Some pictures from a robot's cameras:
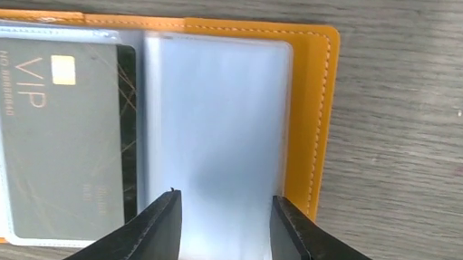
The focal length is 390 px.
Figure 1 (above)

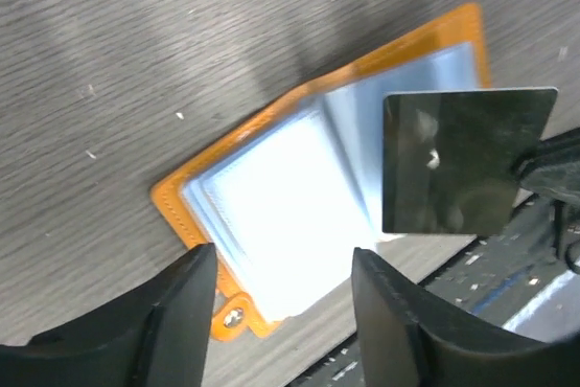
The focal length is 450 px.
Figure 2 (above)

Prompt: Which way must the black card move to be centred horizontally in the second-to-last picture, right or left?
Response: Right

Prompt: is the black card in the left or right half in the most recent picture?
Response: Right

